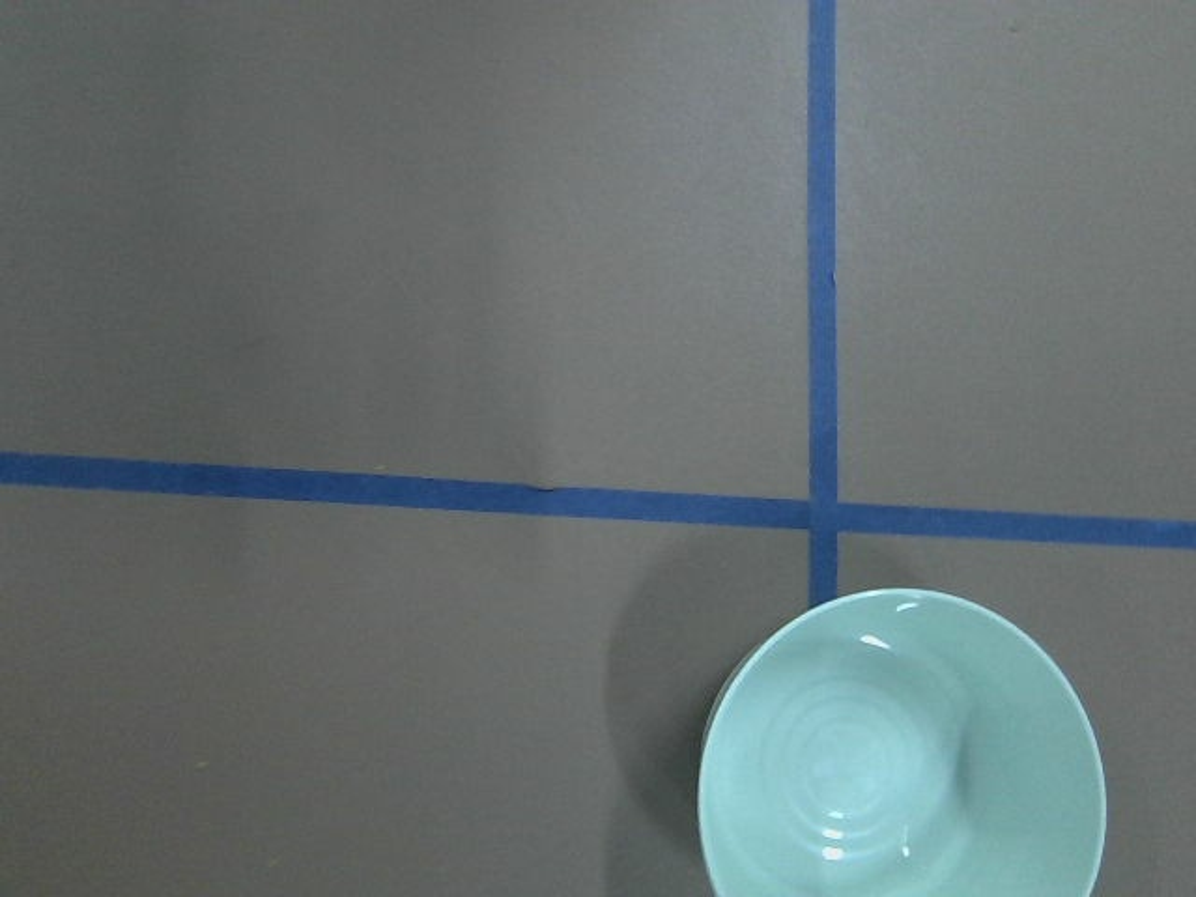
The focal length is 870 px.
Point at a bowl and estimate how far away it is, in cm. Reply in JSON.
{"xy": [899, 748], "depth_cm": 26.9}
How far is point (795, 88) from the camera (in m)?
0.293
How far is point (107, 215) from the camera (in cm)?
26.2
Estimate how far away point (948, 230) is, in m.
0.294
